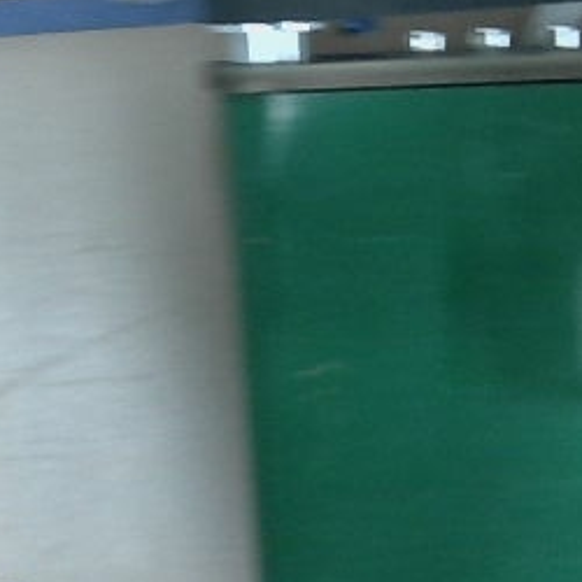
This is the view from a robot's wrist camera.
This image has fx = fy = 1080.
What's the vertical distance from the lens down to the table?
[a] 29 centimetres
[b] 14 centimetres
a
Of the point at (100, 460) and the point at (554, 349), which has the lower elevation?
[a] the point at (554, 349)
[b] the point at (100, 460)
b
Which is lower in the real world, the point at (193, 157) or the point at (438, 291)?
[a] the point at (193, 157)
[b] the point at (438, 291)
a
